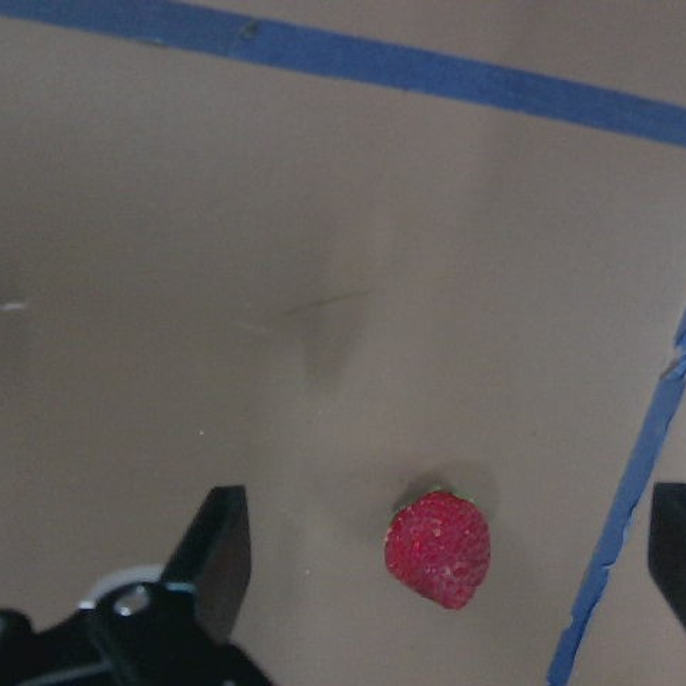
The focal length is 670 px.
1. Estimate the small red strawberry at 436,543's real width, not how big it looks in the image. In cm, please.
It's about 3.1 cm across.
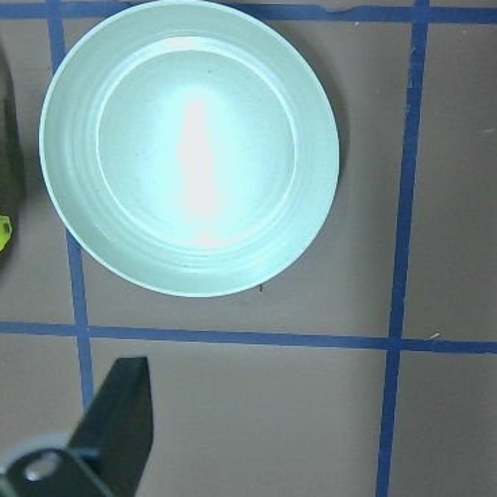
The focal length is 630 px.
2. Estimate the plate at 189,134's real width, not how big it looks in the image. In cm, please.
It's about 19.5 cm across.
